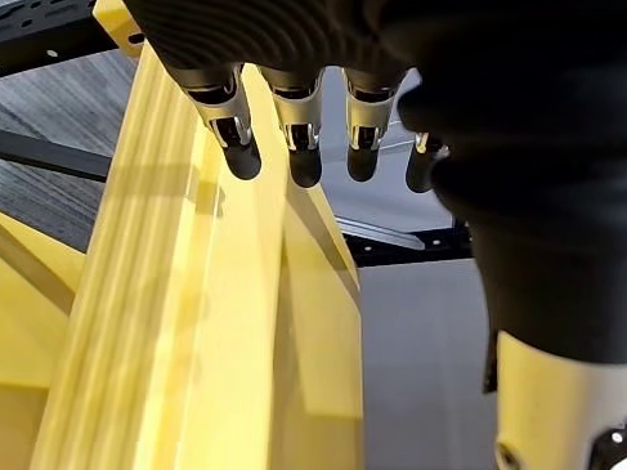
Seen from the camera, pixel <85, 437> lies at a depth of 0.149 metres.
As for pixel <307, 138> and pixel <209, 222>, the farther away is pixel <209, 222>.
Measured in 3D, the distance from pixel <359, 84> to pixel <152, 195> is 0.113 metres.
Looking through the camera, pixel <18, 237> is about 0.486 metres away.
